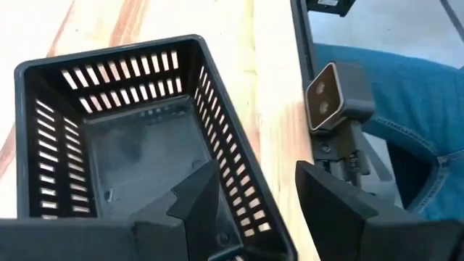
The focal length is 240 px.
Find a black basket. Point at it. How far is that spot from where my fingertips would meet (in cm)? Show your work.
Where the fingertips would meet: pixel (255, 174), depth ~ 11.0 cm
Black basket: pixel (129, 127), depth ~ 18.6 cm
Ahead = object depth - fingertip depth = 18.6 - 11.0 = 7.6 cm
Right of the fingertips ~ -9.3 cm
Down from the fingertips ~ -2.4 cm
Total distance = sqrt(ahead**2 + right**2 + down**2) = sqrt(7.6**2 + (-9.3)**2 + (-2.4)**2) = 12.2 cm
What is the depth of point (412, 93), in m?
0.370
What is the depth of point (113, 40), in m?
0.221
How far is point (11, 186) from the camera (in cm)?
15.7
